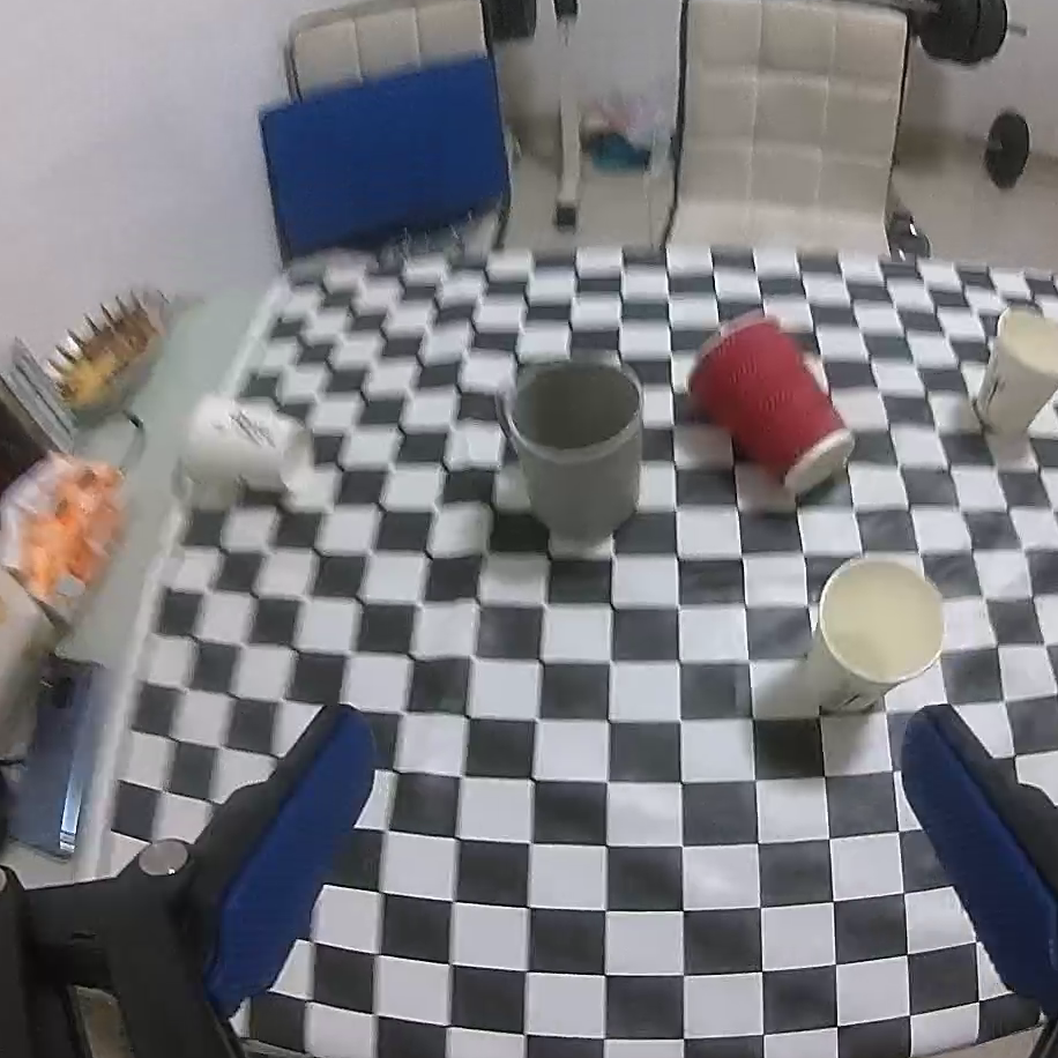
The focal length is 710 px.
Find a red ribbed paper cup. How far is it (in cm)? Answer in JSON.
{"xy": [770, 400], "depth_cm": 50.1}
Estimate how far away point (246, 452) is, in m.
0.51
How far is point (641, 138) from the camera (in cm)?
213.4
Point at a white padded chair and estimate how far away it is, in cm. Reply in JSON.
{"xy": [787, 120], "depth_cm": 116.0}
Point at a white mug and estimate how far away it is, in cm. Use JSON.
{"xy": [246, 445], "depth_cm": 50.5}
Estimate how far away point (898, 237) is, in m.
1.81
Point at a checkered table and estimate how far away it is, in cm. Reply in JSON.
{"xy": [628, 822], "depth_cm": 40.5}
